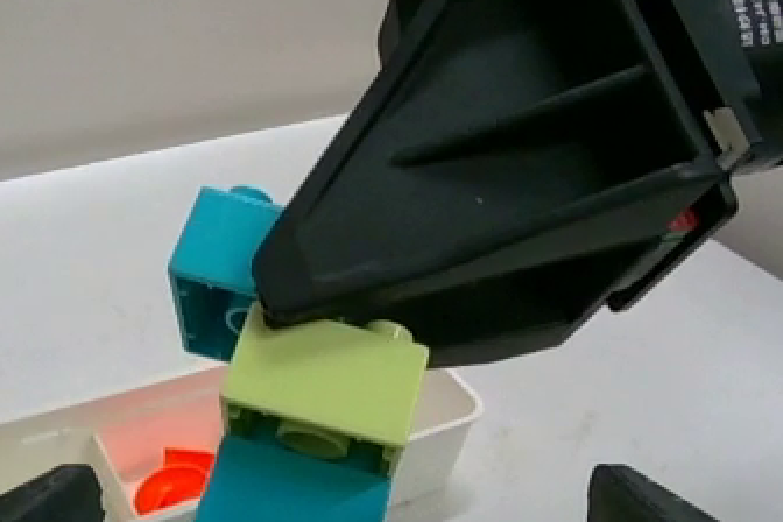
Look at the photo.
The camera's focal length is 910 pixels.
**Question:** Which has less clearance from the photo's top edge, the yellow-green lego seen at (327, 388) or the cyan-blue lego seen at (229, 224)?
**Answer:** the cyan-blue lego

**Question:** Measuring distance in pixels from the image's bottom edge, which of the yellow-green lego seen at (327, 388) or the cyan-blue lego seen at (229, 224) is closer?
**Answer:** the yellow-green lego

